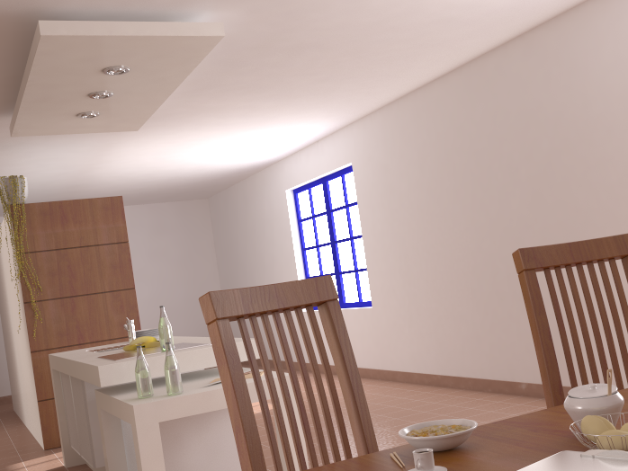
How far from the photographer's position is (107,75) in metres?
4.57

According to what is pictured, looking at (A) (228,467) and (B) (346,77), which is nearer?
(A) (228,467)

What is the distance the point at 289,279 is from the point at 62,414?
14.2ft

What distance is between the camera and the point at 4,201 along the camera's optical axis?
653 centimetres

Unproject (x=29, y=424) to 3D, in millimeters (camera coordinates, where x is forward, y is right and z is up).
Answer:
(7594, -2718, -1809)

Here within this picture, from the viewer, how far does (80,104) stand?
16.8 feet

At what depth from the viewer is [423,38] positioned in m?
5.18

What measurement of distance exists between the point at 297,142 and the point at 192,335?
178 inches

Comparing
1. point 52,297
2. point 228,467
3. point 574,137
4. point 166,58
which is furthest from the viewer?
point 52,297

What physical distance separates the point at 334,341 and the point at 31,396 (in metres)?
5.96

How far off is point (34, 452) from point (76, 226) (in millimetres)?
1859

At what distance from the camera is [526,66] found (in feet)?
17.8

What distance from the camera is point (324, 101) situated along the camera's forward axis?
21.7 ft

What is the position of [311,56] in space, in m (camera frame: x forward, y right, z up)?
(5.24, -0.01, 1.16)

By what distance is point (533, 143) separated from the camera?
5.43m

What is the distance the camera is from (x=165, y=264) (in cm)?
1174

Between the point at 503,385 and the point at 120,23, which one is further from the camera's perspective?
the point at 503,385

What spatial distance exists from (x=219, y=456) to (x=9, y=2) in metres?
2.34

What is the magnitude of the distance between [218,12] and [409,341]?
12.7ft

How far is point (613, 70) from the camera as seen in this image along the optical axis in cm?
473

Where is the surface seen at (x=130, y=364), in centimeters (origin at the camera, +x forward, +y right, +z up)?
(377, -87, -61)

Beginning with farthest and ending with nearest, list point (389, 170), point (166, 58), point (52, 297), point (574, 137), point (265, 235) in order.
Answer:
point (265, 235)
point (389, 170)
point (52, 297)
point (574, 137)
point (166, 58)

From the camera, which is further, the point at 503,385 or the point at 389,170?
the point at 389,170
